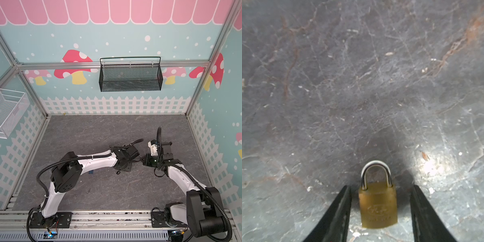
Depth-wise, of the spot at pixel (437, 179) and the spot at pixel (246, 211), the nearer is the spot at pixel (437, 179).
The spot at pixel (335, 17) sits 8 centimeters from the camera.
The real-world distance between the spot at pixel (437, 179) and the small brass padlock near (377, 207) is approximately 5 centimeters.
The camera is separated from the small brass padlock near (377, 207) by 9 centimeters.
